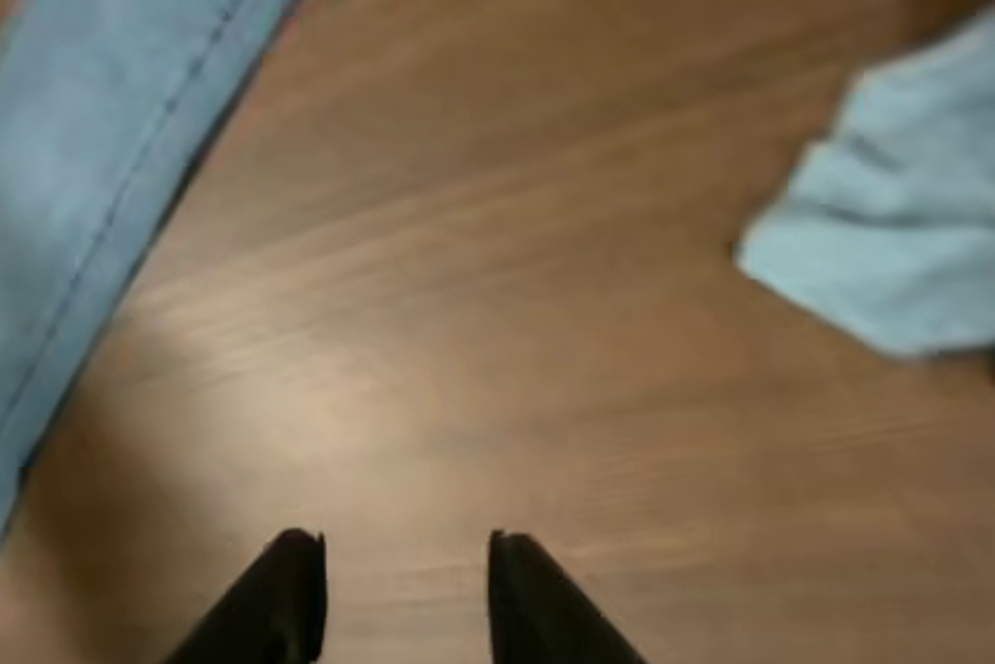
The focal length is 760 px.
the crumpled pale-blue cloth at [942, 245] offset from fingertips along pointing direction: 0.13 metres
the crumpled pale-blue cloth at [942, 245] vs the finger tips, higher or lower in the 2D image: higher
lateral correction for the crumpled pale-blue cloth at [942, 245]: right
